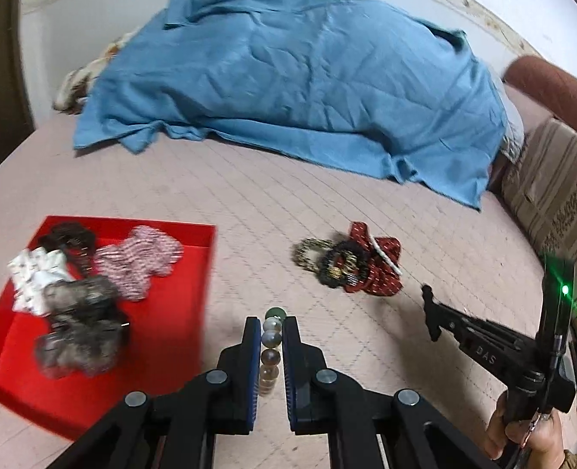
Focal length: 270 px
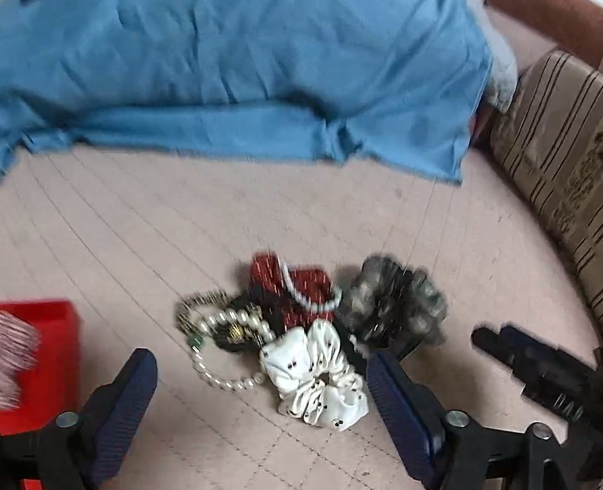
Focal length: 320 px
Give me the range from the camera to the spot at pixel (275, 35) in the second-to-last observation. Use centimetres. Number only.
46.7
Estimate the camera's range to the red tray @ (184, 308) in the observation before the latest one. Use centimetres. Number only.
23.2
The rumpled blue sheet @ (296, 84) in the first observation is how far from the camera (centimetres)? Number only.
44.0
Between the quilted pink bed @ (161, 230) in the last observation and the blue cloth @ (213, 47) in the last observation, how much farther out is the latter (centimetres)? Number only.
4.7
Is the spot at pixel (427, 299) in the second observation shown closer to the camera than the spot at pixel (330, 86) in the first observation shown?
yes
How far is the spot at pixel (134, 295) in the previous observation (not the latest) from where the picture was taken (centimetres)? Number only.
21.1
